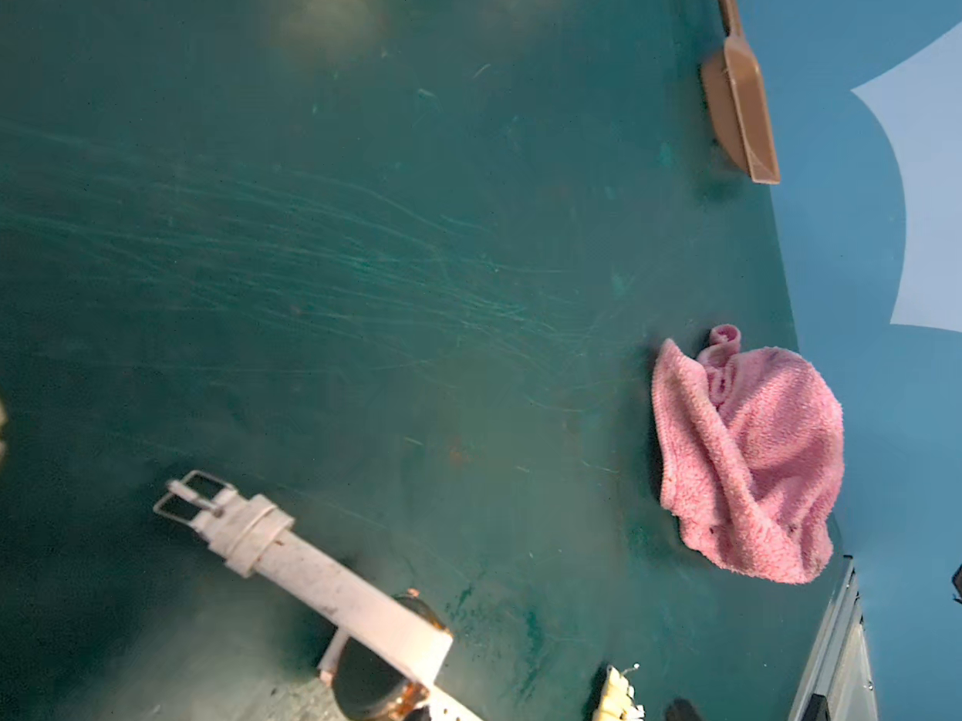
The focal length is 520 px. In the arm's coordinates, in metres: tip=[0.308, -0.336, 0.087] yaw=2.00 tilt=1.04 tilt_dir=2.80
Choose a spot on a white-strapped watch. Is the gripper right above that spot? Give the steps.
White-strapped watch: pixel (342, 596)
Spot straight below the gripper: (425, 676)
Error right in the picture ~ -0.017 m
Error up in the picture ~ 0.018 m
Picture right, in the arm's axes = (cos(yaw), sin(yaw)) = (cos(2.00), sin(2.00)) = (-0.416, 0.909)
Picture up, in the arm's axes = (-sin(yaw), cos(yaw)) = (-0.909, -0.416)
Move = error right * picture right + error up * picture up = -0.017 * (-0.416, 0.909) + 0.018 * (-0.909, -0.416) = (-0.009, -0.023) m
Goal = tip + move = (0.308, -0.336) + (-0.009, -0.023) = (0.299, -0.359) m
Distance to move = sqrt((-0.009)**2 + (-0.023)**2) = 0.025 m
Lined up (within 0.02 m)? 0.025 >= 0.02, so no
